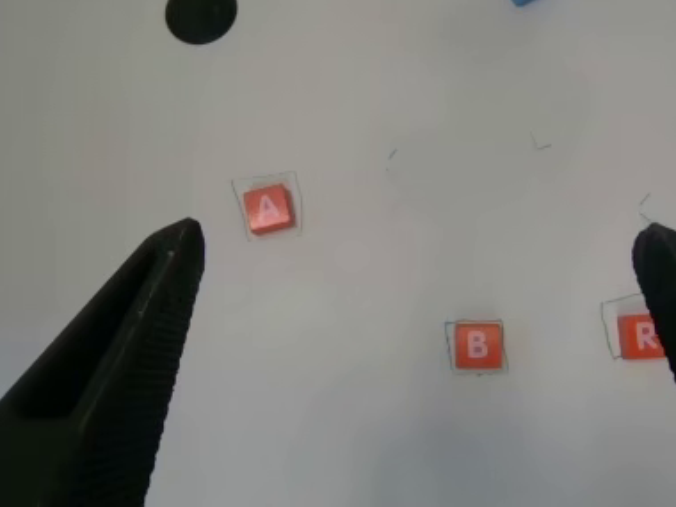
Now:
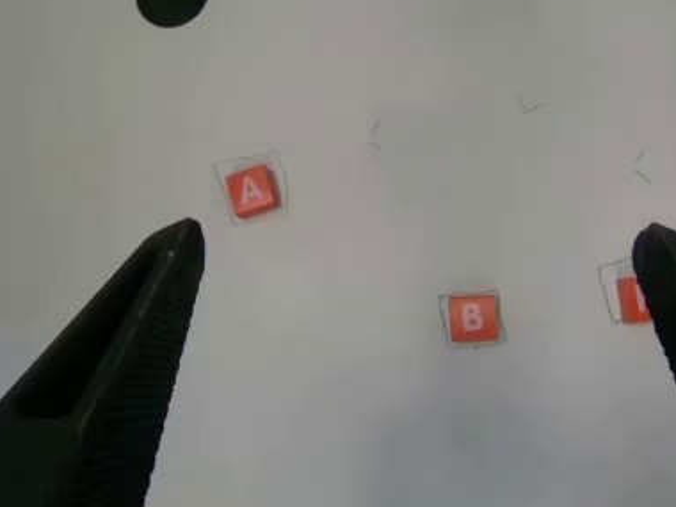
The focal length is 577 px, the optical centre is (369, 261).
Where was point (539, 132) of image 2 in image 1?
[550, 170]
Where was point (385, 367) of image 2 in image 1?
[388, 389]
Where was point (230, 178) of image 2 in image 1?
[247, 195]
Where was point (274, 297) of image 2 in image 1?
[283, 314]
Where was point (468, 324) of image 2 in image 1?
[473, 351]
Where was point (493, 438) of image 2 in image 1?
[491, 464]
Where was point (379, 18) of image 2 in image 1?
[401, 50]
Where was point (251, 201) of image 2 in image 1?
[267, 219]
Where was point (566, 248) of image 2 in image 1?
[570, 282]
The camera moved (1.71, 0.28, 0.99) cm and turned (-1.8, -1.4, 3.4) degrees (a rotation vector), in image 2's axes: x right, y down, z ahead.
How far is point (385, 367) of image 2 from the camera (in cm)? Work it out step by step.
In image 1: (388, 389)
Lens distortion: small
Without the rotation = (388, 389) rotated by (1.8, 1.4, -3.4) degrees = (409, 369)
Shift in x = 409 − 385 = 24 px
Pixels from centre = 409 − 369 = 40 px
Depth = (focal length × move right − pixels from centre × move ahead) / shift = (577 × 1.71 − 40 × 0.99) / 24 = (986.67 − 39.6) / 24 = 947.07 / 24 = 39.5 cm
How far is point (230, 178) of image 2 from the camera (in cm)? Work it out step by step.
In image 1: (247, 195)
Lens distortion: small
Without the rotation = (247, 195) rotated by (1.8, 1.4, -3.4) degrees = (257, 184)
Shift in x = 257 − 230 = 27 px
Pixels from centre = 257 − 369 = -112 px
Depth = (focal length × move right − pixels from centre × move ahead) / shift = (577 × 1.71 − (-112) × 0.99) / 27 = (986.67 − (-110.88)) / 27 = 1097.55 / 27 = 40.6 cm
